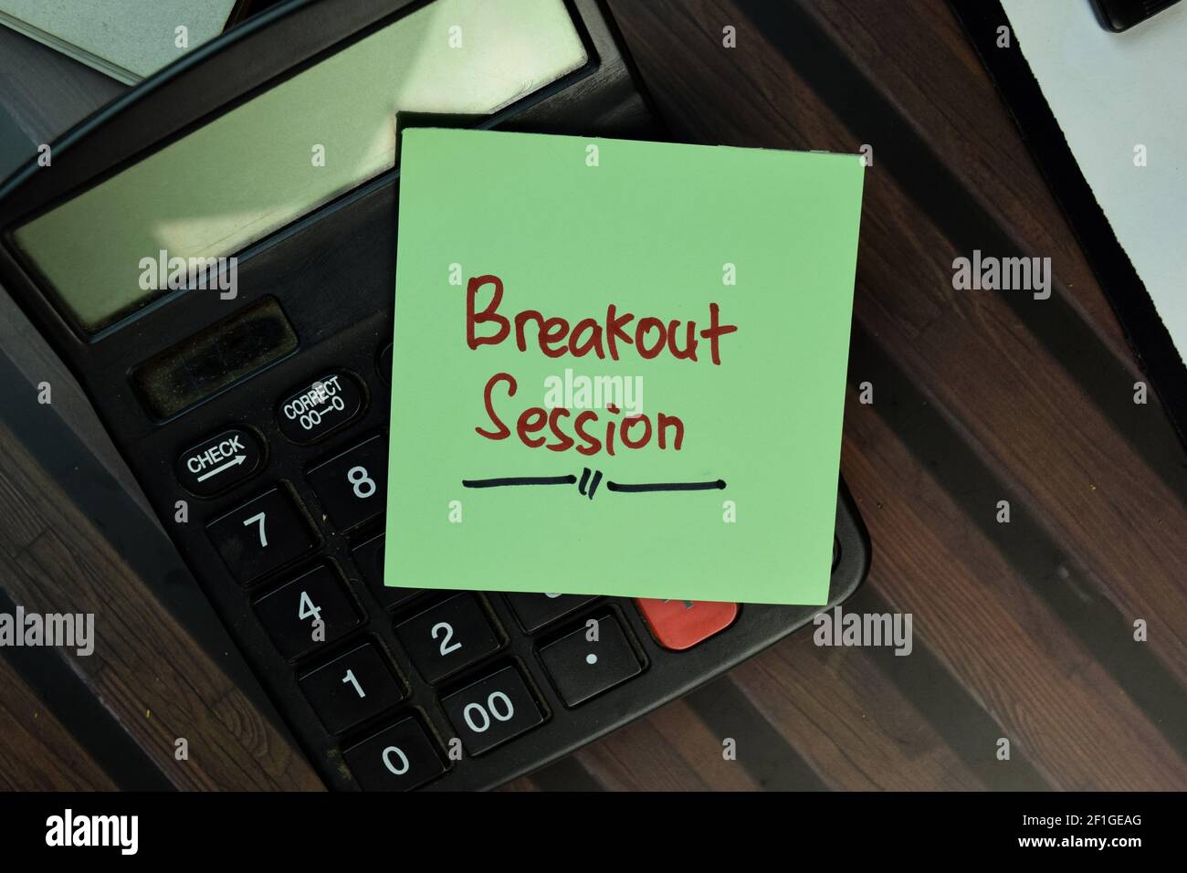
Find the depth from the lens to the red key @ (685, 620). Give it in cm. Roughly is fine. 20 cm
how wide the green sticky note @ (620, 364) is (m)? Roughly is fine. 0.09 m
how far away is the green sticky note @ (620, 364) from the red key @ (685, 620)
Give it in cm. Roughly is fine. 5 cm
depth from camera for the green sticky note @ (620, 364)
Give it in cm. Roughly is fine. 20 cm
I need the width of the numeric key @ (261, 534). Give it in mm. 15 mm
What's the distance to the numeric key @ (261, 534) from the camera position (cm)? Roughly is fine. 19 cm
